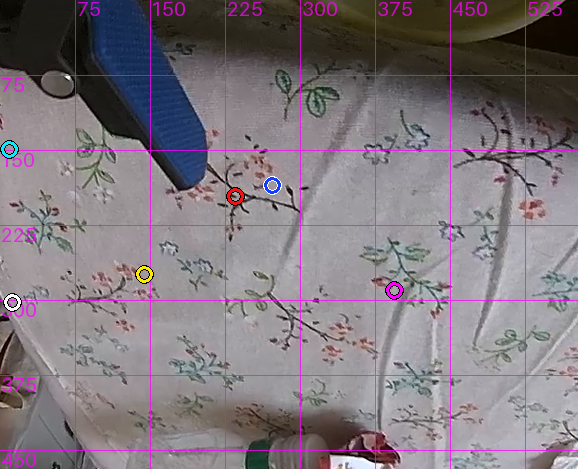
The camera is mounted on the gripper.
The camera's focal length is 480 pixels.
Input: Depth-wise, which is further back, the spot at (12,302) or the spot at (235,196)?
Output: the spot at (12,302)
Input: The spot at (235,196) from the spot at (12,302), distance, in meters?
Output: 0.170 meters
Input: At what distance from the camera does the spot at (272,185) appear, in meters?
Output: 0.177 meters
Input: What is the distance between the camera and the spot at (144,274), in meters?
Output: 0.223 meters
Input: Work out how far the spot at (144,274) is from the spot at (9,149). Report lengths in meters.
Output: 0.089 meters
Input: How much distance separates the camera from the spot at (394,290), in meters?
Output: 0.204 meters
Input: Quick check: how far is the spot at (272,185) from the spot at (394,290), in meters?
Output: 0.072 meters
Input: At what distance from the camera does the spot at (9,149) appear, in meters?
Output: 0.181 meters
